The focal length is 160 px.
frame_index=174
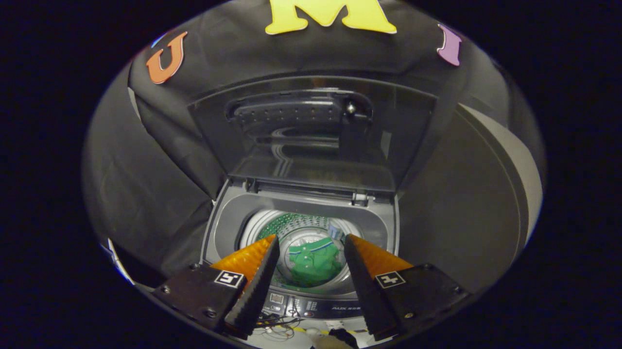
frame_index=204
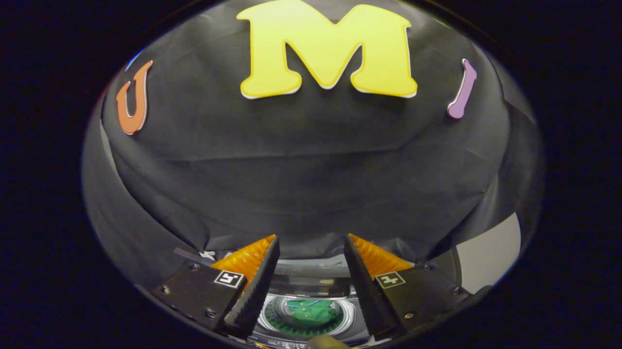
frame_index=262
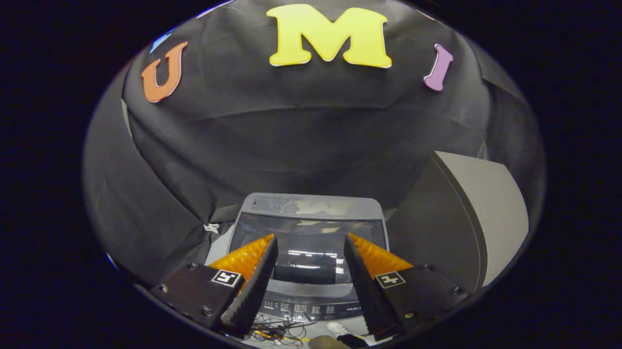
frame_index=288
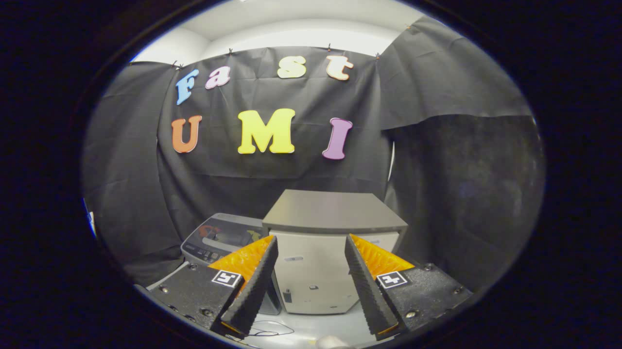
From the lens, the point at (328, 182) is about 989 millimetres away.
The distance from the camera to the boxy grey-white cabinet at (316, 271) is 387 millimetres.
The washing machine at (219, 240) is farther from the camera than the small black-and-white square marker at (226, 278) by 485 millimetres.
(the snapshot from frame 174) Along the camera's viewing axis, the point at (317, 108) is 183 millimetres out.
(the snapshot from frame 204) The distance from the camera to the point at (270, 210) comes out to 568 millimetres.
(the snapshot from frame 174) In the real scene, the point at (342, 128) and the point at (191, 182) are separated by 1008 millimetres, point to point.
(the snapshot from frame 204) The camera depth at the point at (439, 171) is 455 millimetres.
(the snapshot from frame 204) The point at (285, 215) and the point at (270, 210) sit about 63 millimetres from each other.
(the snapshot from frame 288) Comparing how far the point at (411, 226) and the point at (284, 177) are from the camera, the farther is the point at (284, 177).
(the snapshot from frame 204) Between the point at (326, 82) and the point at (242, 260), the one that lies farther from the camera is the point at (326, 82).
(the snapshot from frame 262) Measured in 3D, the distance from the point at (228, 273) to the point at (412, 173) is 872 millimetres.
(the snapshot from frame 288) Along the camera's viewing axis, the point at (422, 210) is 618 millimetres out.
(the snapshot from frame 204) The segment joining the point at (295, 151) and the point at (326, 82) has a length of 201 millimetres.
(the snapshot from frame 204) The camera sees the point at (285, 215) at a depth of 591 millimetres.
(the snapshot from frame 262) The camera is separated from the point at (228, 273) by 66 millimetres.
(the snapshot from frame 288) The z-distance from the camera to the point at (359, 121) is 900 millimetres.
